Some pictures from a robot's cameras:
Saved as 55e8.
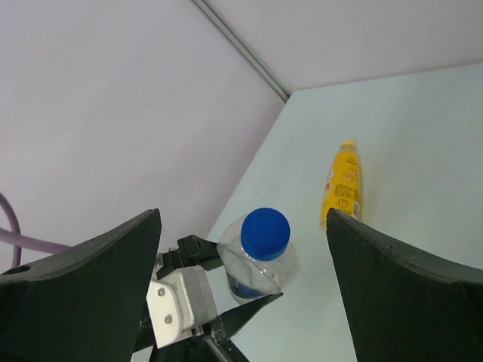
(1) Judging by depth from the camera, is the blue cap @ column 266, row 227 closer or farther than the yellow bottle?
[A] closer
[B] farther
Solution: A
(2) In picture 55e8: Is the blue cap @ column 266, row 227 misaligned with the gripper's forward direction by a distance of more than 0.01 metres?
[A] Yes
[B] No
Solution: A
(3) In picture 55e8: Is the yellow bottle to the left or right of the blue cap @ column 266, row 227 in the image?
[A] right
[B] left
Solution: A
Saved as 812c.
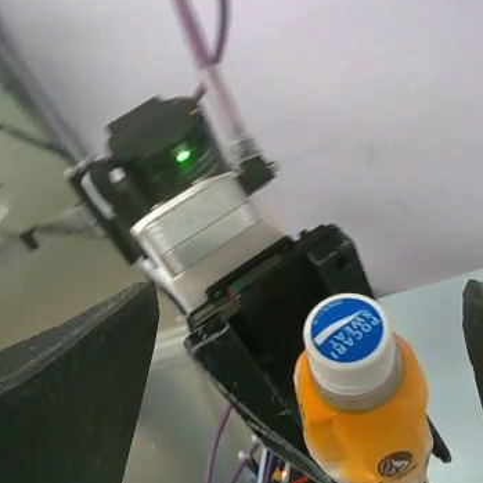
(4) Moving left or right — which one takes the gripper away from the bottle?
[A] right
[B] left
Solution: B
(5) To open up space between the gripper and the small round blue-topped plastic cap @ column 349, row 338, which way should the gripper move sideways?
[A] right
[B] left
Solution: B
